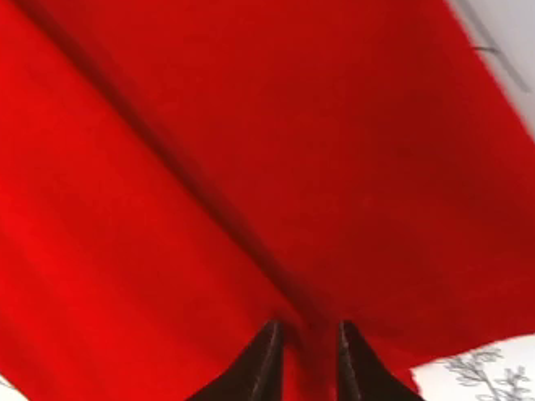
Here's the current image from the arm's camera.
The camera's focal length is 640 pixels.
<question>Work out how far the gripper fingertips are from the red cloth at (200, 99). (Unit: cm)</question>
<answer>6 centimeters from the fingertips.</answer>
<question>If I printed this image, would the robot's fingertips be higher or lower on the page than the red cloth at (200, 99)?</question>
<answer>The robot's fingertips are lower in the image.</answer>
